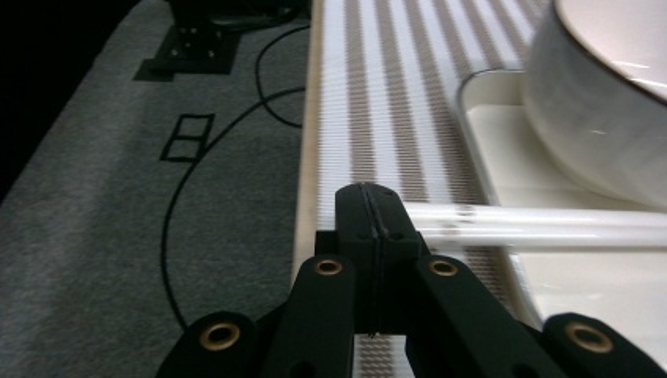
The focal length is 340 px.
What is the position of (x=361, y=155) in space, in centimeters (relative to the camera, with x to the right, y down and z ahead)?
(1.3, -1.7, 16.7)

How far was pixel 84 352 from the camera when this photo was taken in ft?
2.460

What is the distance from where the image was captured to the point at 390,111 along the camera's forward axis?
0.187 m

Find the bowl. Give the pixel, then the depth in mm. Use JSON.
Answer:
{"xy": [598, 118], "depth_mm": 114}

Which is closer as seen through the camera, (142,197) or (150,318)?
(150,318)

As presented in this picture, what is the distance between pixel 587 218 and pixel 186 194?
101.2 cm

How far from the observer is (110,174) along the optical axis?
103.0 centimetres

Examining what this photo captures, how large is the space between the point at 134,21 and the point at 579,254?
6.195 ft

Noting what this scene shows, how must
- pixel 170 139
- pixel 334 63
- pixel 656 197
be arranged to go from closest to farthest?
pixel 656 197, pixel 334 63, pixel 170 139

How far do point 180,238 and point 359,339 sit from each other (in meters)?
0.902

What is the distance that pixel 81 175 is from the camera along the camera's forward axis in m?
1.027

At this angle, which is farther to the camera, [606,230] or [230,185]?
[230,185]

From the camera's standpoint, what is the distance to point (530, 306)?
0.373 feet

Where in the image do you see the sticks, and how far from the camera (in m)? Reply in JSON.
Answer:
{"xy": [541, 226], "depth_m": 0.121}

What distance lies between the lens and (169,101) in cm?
122.1

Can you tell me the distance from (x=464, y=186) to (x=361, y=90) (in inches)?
3.17

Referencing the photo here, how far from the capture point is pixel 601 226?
12.3 cm

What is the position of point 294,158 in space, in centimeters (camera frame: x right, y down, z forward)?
(-12.2, -9.8, 107.8)

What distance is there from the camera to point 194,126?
1.150 metres
